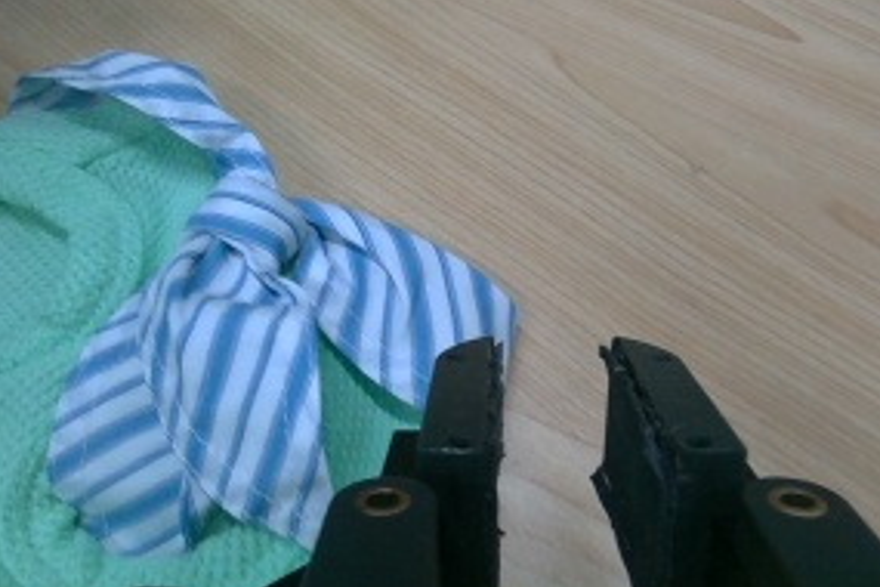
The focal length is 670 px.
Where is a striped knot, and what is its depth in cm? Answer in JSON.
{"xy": [245, 310], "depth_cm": 13.6}
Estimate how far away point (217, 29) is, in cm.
20.9
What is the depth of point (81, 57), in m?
0.205
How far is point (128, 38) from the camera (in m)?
0.209
